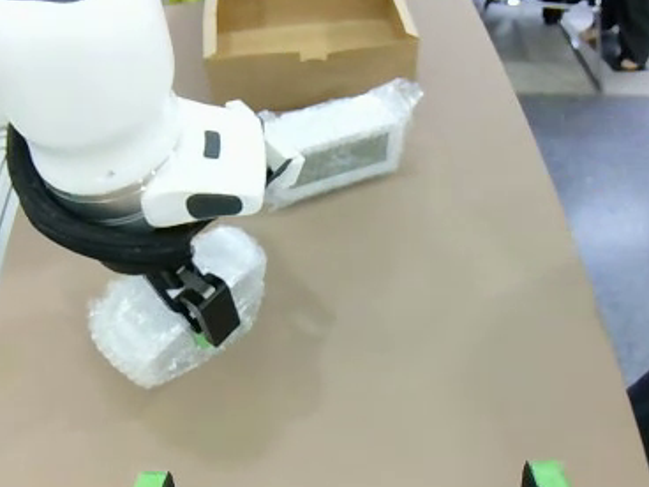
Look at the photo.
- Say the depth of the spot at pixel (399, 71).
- ~0.732 m
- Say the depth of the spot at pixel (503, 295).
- ~0.587 m
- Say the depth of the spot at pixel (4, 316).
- ~0.588 m
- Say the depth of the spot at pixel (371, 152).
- ~0.653 m
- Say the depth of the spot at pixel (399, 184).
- ~0.679 m
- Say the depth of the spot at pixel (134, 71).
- ~0.286 m
